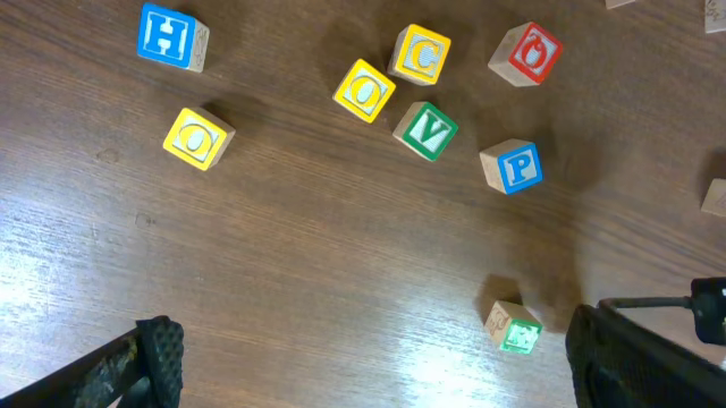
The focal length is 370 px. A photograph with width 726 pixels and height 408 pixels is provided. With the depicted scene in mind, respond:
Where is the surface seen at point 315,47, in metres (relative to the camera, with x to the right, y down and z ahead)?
(-0.034, -0.110, 0.257)

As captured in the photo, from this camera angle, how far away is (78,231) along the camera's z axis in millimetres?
270

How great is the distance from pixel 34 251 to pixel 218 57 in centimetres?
19.9

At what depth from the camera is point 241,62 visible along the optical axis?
25.4cm

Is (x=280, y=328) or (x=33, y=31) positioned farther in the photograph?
(x=280, y=328)

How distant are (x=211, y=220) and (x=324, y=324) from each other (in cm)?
12.8

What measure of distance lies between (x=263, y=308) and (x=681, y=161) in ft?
1.245

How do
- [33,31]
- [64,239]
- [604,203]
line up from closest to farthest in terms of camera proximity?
[33,31]
[64,239]
[604,203]

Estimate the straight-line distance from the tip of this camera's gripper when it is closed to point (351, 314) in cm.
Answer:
23.0

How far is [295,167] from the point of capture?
0.910ft

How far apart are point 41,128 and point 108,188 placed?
5.6 cm

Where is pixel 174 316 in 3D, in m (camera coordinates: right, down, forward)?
(-0.154, 0.091, 0.298)

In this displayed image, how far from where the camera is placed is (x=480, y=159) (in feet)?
0.963

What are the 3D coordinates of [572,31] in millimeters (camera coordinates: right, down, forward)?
(157, -131, 275)

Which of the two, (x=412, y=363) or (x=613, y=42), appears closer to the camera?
(x=613, y=42)

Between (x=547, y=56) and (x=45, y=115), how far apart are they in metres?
0.342

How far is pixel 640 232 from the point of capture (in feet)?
1.085

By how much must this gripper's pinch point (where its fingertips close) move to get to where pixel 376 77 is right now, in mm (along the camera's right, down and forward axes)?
(9, -116, 143)

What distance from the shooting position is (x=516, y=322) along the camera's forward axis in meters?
0.304

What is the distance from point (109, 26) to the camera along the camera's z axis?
0.238 meters

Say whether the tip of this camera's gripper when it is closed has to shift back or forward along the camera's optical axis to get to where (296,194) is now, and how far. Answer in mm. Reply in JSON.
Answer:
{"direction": "forward", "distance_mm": 188}

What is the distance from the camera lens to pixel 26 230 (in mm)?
266

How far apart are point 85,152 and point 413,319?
285mm

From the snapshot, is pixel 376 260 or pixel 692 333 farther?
pixel 692 333

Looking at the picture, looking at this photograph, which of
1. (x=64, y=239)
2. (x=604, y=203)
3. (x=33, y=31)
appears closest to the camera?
(x=33, y=31)

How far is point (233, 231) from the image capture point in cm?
28.5

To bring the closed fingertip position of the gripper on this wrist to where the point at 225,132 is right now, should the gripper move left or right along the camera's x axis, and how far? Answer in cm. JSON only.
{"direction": "left", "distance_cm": 8.8}
